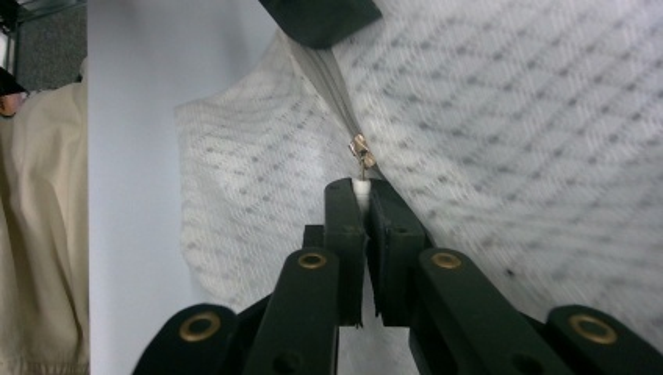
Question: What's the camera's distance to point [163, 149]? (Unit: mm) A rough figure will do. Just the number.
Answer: 134

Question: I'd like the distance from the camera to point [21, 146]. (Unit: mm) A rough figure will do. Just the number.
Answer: 215

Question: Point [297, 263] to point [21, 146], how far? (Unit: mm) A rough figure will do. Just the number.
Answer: 249

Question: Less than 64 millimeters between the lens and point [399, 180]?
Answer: No.

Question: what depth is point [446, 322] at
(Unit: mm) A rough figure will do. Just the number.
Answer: 50

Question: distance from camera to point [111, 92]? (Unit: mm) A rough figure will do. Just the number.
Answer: 145

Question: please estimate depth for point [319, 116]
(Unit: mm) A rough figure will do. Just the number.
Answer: 104

